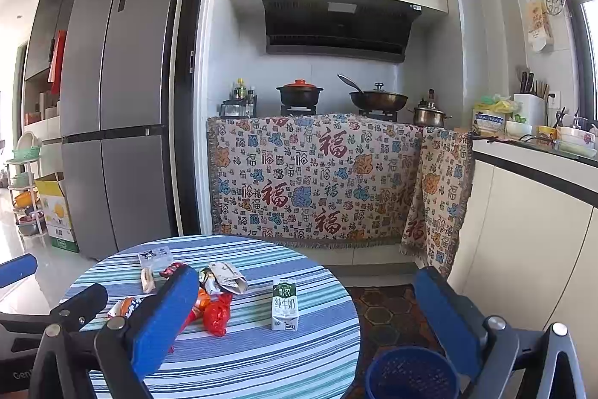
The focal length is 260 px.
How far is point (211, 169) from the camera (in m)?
1.058
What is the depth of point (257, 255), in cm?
66.7
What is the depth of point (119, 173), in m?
0.995
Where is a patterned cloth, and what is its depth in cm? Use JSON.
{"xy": [328, 181], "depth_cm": 109.6}
